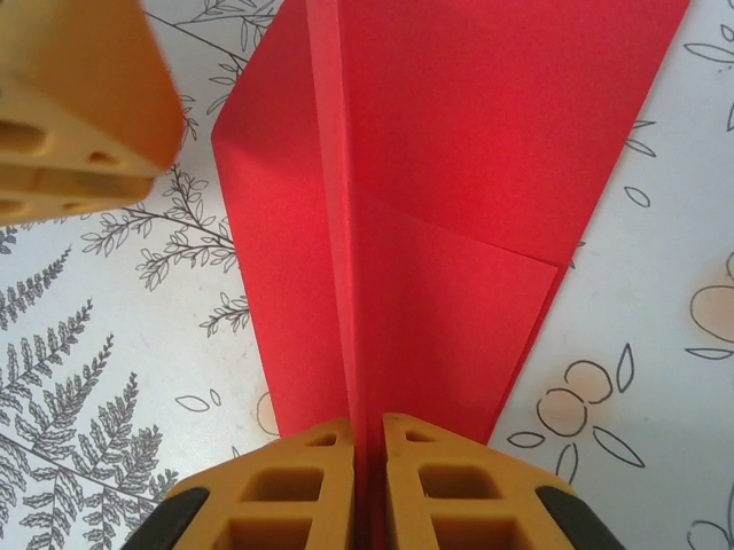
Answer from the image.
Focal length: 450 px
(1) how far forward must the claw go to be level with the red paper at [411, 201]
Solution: 33 mm
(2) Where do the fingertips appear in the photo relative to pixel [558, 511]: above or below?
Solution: above
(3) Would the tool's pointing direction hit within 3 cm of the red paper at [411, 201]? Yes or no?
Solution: no
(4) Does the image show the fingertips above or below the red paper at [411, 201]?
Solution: below
